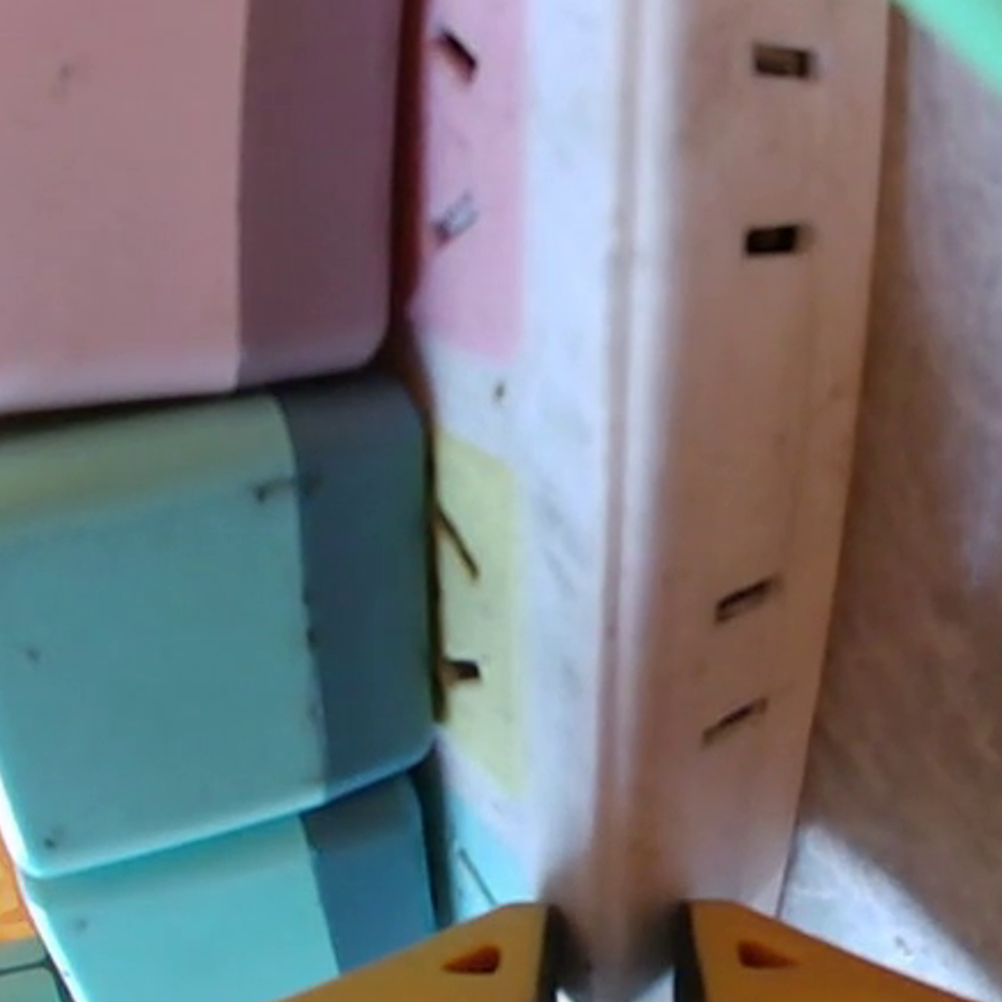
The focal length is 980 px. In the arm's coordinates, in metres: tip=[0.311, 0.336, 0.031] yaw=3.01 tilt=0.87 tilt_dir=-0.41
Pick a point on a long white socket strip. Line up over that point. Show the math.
Long white socket strip: at (648, 102)
Where the gripper would land: (736, 844)
Error right in the picture ≈ 0.011 m (measured parallel to the ground, though from here the point appears left of the landing spot)
Error up in the picture ≈ 0.074 m
Picture right, in the arm's axes = (cos(yaw), sin(yaw)) = (cos(3.01), sin(3.01)) = (-0.991, 0.131)
Picture up, in the arm's axes = (-sin(yaw), cos(yaw)) = (-0.131, -0.991)
Move = error right · picture right + error up · picture up = 0.011 · (-0.991, 0.131) + 0.074 · (-0.131, -0.991) = (-0.021, -0.072) m
Goal = tip + move = (0.311, 0.336) + (-0.021, -0.072) = (0.290, 0.264) m
Distance to move = √((-0.021)² + (-0.072)²) = 0.075 m
Lined up before moving (within 0.02 m)? 0.075 ≥ 0.02, so no
